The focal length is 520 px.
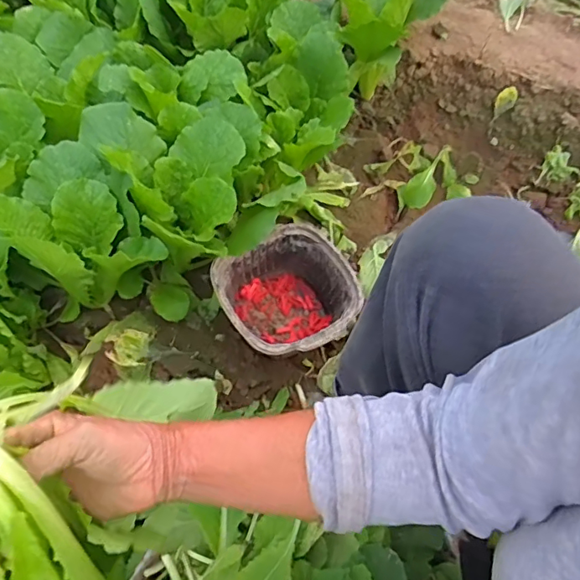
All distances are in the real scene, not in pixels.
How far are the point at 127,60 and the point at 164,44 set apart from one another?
0.214 ft

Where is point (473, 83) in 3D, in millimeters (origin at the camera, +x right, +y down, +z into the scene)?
(350, -393, 982)

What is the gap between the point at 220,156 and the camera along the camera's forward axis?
70.2 centimetres

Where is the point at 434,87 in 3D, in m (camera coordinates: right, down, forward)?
(0.278, -0.389, 0.993)

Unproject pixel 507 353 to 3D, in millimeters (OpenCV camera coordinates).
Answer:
(137, 40, 326)

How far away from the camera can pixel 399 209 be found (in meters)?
0.968

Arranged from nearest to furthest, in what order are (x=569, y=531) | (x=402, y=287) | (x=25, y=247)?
1. (x=569, y=531)
2. (x=402, y=287)
3. (x=25, y=247)

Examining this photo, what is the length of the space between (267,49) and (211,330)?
498 mm

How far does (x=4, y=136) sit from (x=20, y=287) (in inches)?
8.37

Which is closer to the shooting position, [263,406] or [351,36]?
[263,406]

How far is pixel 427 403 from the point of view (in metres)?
0.367

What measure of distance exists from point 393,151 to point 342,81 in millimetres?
202

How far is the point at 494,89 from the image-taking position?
977mm

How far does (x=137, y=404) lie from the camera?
17.91 inches

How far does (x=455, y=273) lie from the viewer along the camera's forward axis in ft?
1.209

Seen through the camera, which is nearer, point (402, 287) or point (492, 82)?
point (402, 287)

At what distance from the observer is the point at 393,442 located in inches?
14.12

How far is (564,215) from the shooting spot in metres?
0.930

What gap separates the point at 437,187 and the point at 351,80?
24.4 cm

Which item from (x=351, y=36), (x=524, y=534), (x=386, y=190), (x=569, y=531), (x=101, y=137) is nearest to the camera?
(x=569, y=531)

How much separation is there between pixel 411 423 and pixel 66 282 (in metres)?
0.498

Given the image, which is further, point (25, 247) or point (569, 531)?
point (25, 247)

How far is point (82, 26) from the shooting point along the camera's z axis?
844 mm
